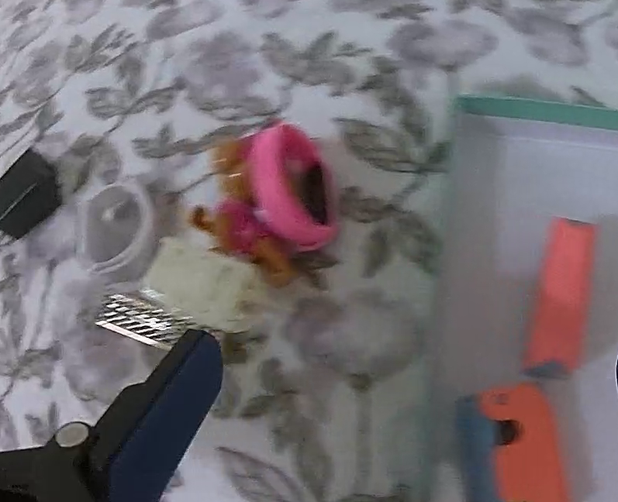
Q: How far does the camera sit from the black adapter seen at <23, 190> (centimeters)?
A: 28.0
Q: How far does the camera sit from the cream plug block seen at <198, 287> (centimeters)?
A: 21.1
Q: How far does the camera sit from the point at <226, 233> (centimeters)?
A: 23.7
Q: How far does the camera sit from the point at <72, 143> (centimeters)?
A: 32.1
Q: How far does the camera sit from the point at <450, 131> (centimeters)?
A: 22.9
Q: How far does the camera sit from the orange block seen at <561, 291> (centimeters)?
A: 17.4
